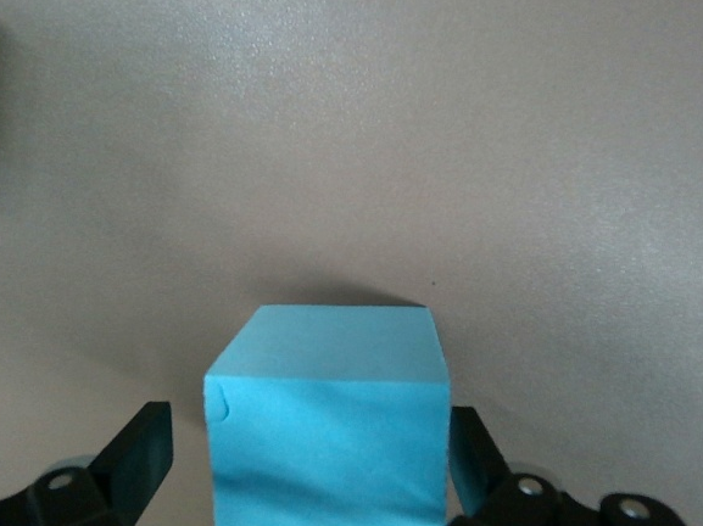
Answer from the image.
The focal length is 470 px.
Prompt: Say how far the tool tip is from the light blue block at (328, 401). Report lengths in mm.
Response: 55 mm.

